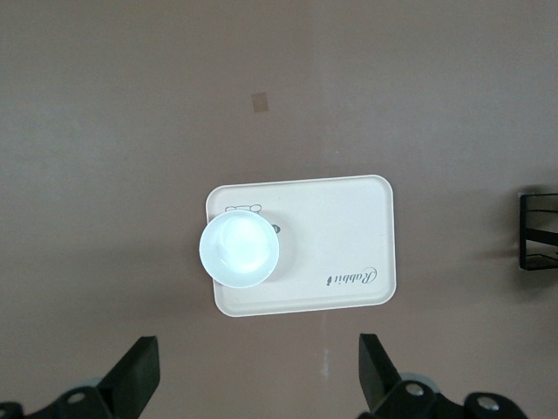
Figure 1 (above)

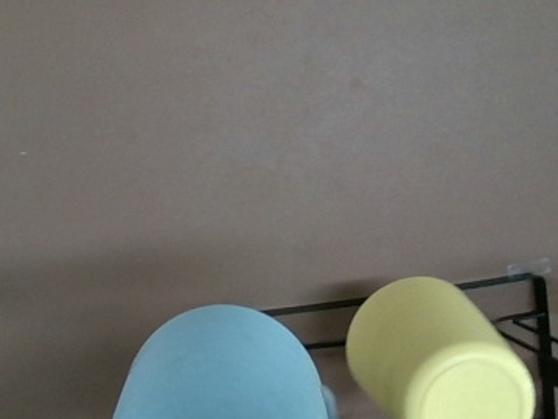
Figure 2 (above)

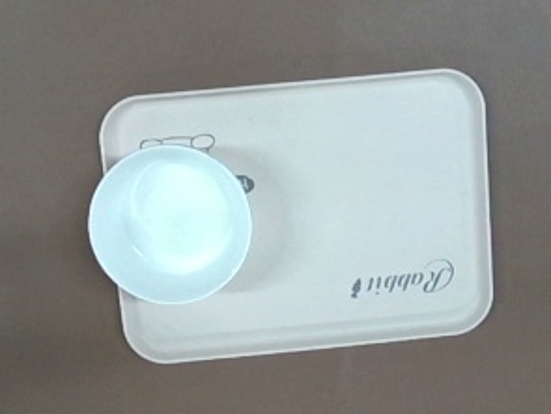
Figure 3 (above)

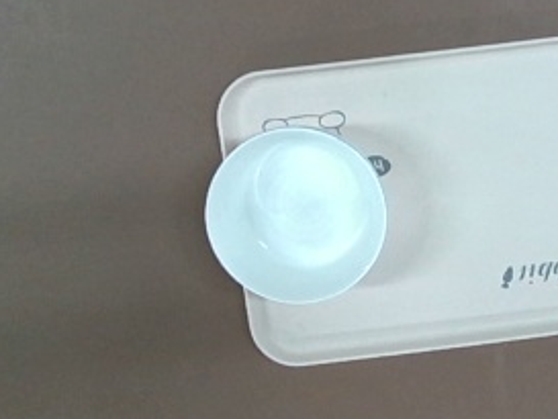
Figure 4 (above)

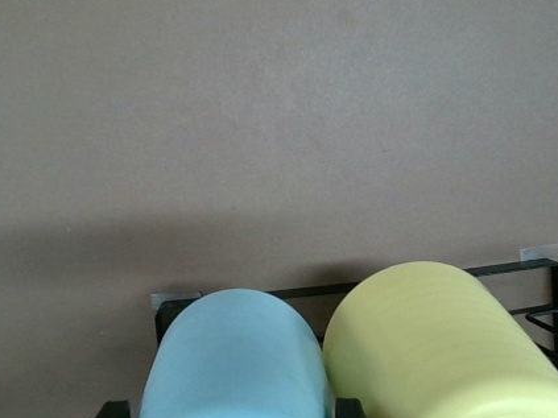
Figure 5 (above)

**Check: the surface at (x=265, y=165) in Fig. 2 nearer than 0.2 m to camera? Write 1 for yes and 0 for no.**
0

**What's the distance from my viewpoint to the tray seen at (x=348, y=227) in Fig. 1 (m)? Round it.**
It's about 0.56 m away.

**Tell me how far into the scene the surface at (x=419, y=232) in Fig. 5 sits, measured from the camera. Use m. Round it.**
Somewhere near 0.29 m.

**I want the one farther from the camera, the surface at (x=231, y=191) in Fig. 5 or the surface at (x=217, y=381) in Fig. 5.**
That would be the surface at (x=231, y=191) in Fig. 5.

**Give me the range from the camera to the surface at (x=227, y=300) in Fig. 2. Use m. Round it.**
0.40 m, roughly.

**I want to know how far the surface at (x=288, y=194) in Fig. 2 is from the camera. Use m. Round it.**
Depth: 0.40 m.

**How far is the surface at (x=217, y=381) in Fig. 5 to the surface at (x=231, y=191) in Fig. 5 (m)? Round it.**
It comes to 0.15 m.

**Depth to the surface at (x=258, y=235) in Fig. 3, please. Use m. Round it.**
0.59 m, roughly.

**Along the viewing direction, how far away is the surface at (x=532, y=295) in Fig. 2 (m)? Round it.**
0.43 m, roughly.

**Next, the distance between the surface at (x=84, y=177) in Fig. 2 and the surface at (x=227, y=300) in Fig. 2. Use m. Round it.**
Somewhere around 0.12 m.

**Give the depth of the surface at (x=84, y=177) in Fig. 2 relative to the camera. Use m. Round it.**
Approximately 0.39 m.

